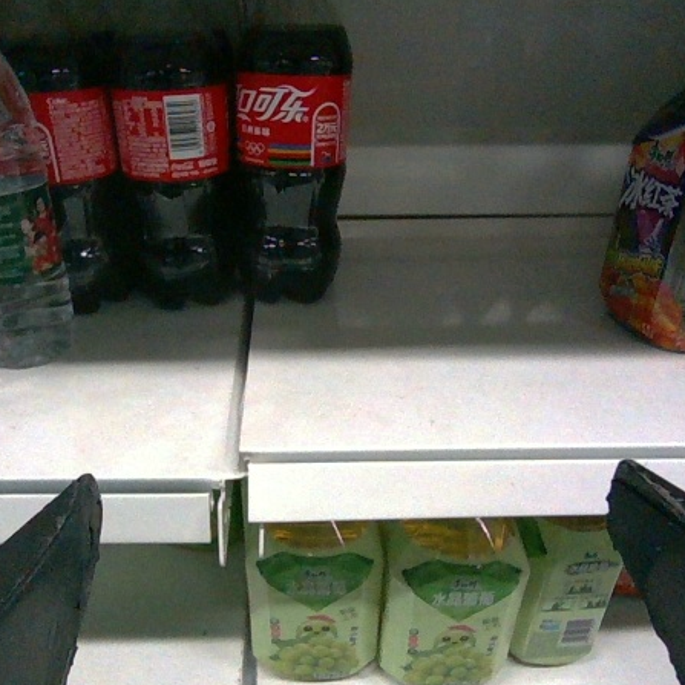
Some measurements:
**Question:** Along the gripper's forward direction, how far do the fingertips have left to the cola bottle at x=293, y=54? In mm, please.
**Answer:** About 358 mm

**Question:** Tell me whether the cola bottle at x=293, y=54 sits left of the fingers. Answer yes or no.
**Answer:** Yes

